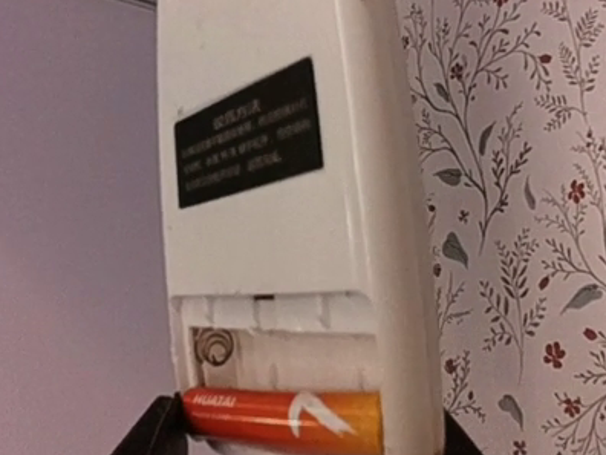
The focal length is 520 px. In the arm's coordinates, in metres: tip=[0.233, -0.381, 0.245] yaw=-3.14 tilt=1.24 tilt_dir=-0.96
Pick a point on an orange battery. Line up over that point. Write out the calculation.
Orange battery: pixel (322, 423)
Going straight down, the gripper lands at: (297, 425)
Error right in the image: about 0.023 m
Error up in the image: about 0.002 m
Image right, in the arm's axes = (cos(yaw), sin(yaw)) = (cos(-3.14), sin(-3.14)) = (-1.000, -0.002)
Image up, in the arm's axes = (-sin(yaw), cos(yaw)) = (0.002, -1.000)
Move = error right * image right + error up * image up = 0.023 * (-1.000, -0.002) + 0.002 * (0.002, -1.000) = (-0.023, -0.002) m
Target = tip + move = (0.233, -0.381) + (-0.023, -0.002) = (0.210, -0.383) m
Distance to move = sqrt((-0.023)^2 + (-0.002)^2) = 0.023 m
Lined up to begin with (within 0.02 m)? 0.023 >= 0.02, so no
